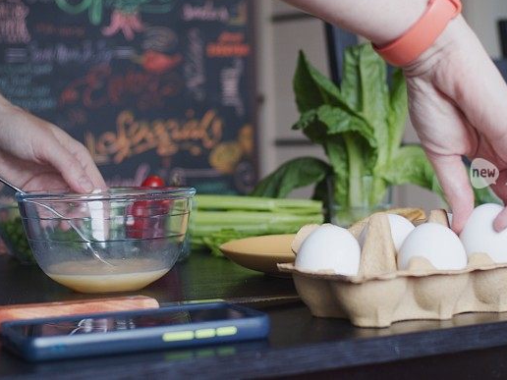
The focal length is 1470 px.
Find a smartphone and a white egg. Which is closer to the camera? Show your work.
Smartphone: at (134, 330), depth: about 86.1 cm
White egg: at (490, 238), depth: about 99.4 cm
Comparison: 86.1 < 99.4
Closer to the camera: smartphone
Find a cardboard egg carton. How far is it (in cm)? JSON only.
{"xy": [452, 287], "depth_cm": 93.8}
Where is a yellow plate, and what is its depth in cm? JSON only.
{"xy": [260, 252], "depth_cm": 117.4}
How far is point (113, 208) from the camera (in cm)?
111.4
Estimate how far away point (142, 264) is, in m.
1.127
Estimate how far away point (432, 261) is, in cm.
94.7
